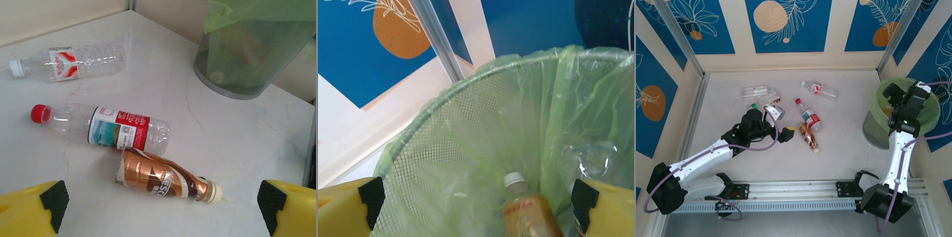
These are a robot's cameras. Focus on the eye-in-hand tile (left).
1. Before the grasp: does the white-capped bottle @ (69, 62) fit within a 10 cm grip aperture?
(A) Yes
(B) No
(A)
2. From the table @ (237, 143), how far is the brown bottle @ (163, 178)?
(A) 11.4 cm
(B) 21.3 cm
(B)
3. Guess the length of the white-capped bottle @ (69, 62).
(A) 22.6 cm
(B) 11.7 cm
(A)
